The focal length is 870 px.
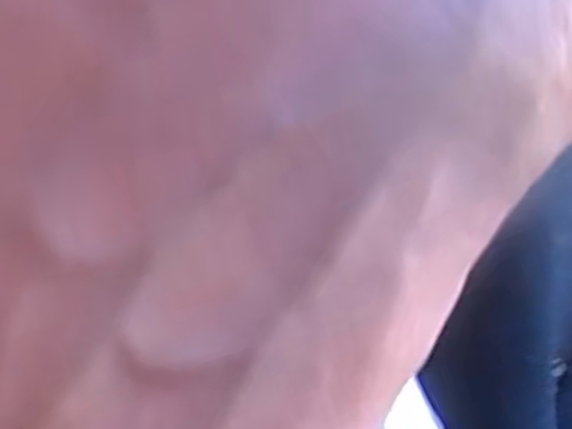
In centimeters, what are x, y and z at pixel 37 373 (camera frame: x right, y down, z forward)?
(-2.4, 1.6, 9.1)

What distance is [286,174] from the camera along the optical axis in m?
0.09

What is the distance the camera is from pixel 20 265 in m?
0.09

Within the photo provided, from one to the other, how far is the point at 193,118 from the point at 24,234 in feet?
0.07

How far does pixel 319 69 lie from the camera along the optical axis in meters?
0.09

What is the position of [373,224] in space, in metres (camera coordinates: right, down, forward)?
(0.009, 0.001, 0.091)

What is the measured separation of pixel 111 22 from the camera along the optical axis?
0.293 ft

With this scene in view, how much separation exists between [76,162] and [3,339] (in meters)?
0.02

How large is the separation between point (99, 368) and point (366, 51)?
4.2cm

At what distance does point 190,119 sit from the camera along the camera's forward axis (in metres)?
0.09

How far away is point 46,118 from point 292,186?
0.02 meters

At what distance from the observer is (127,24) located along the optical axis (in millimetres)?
89

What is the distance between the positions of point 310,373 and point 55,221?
0.03 metres

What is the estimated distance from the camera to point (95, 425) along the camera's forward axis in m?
0.09

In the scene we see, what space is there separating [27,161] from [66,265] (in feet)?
0.04

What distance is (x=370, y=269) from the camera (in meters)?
0.09

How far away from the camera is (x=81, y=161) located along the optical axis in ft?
0.29

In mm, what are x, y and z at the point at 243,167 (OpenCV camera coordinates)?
(-4, -5, 89)
